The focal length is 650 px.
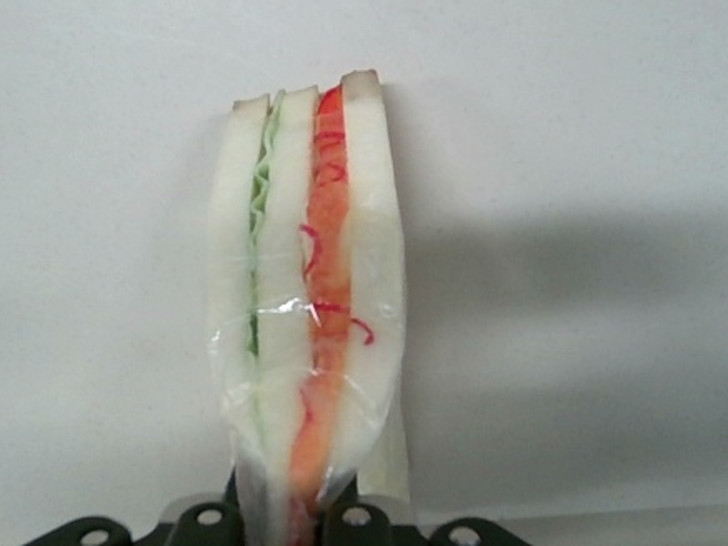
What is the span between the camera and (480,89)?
20.6cm

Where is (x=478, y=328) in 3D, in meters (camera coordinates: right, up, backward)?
(0.040, -0.019, -0.224)

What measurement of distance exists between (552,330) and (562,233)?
3.4 centimetres

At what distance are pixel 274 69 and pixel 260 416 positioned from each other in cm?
12.2

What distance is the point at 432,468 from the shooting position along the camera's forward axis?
0.778 ft

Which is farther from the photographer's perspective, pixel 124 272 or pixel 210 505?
pixel 124 272

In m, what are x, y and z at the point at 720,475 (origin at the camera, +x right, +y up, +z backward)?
(0.126, -0.072, -0.232)

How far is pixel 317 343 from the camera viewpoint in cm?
14.1

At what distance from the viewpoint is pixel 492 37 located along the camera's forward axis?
0.664 ft

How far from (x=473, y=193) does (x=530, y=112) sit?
0.103 feet

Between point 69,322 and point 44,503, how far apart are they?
0.076 metres

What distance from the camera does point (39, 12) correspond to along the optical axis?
0.208 meters

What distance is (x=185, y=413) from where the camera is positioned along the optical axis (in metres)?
0.238

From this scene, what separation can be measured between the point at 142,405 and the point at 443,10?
0.174 meters

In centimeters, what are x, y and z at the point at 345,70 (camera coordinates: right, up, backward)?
(-0.6, 6.5, -20.7)

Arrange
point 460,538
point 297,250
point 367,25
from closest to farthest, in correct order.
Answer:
point 460,538, point 297,250, point 367,25

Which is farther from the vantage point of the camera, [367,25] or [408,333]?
[408,333]

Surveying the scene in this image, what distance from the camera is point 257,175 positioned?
16.7 cm

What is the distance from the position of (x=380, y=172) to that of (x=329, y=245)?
2.5 cm

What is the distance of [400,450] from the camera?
21.7 cm

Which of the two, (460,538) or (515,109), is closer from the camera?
(460,538)

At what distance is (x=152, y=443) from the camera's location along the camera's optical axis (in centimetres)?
24.2

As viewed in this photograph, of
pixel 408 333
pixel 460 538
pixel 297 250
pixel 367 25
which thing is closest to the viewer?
pixel 460 538
